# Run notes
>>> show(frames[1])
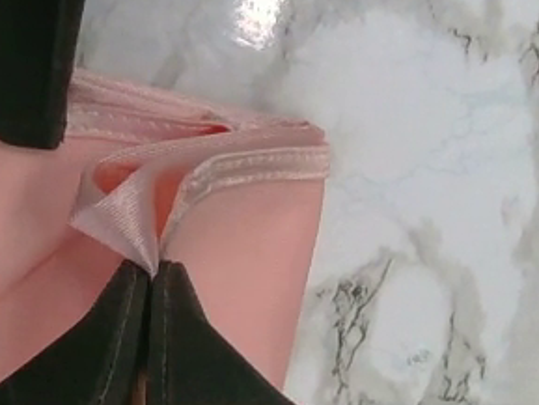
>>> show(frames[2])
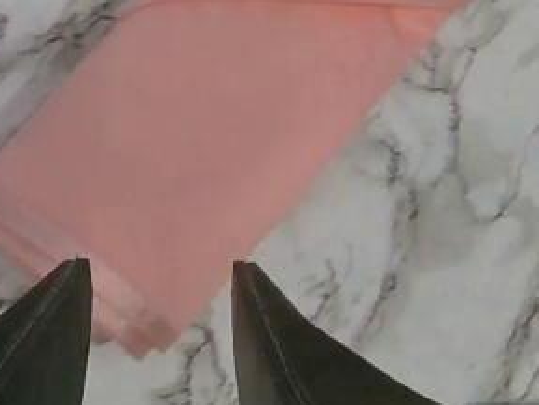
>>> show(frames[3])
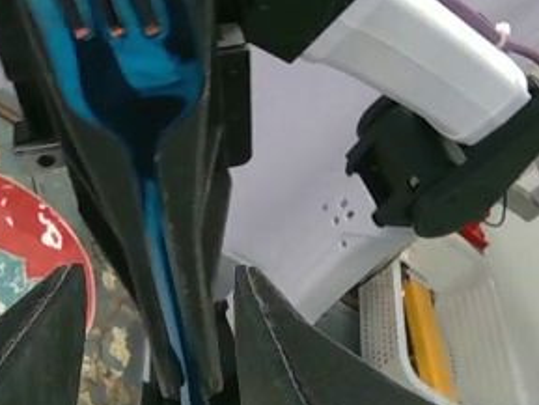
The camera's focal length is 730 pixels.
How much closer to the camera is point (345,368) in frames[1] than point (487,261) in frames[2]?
11.7 centimetres
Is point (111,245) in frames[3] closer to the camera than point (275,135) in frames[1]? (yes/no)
No
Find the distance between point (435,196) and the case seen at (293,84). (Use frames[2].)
9.8 centimetres
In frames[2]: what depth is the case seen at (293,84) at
24.3 centimetres
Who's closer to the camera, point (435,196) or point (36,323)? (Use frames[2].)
Point (36,323)
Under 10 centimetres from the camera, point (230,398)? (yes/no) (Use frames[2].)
No
